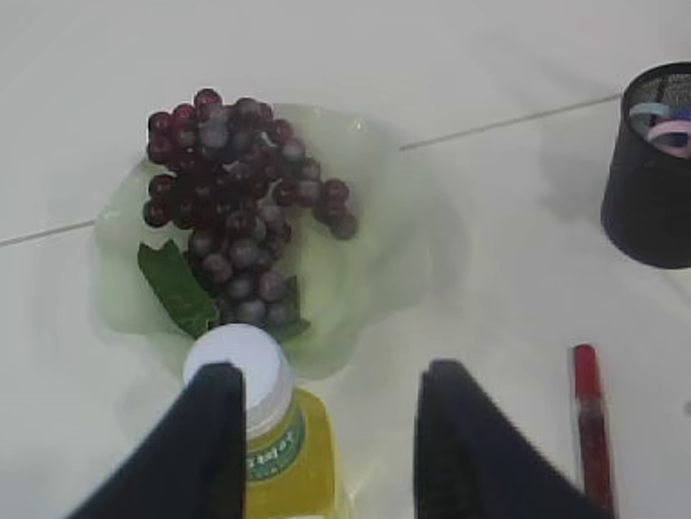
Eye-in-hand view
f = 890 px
[request] Checking: how far is the spot at x=682, y=449 from my camera right now? Report lengths in millimetres. Just the number.
[reply] 512
[request] How far does the spot at x=474, y=467 sit from the spot at x=588, y=181? Report lengths in millimetres. Just the number.
[reply] 562
[request] does the spot at x=586, y=53 sit further than 1100 mm away from the lens
[reply] No
[request] What's the camera-distance offset of the spot at x=570, y=263 beyond the spot at x=474, y=467? Report lengths in millimetres. Just the number.
[reply] 498
[request] Work out how far the spot at x=433, y=304 is from the camera's viewpoint. Report lengths in millimetres. Just the number.
[reply] 580
[request] What's the distance from my viewpoint to the spot at x=588, y=181? Report lengths in millimetres. Just the number.
[reply] 626
[request] Depth estimate for the spot at x=641, y=335, please. Report lengths in millimetres. Just the number.
[reply] 555
[request] I'd like to know the distance between the spot at x=586, y=53 and the spot at x=433, y=304. Report lengths in millimetres. Just the number.
[reply] 263
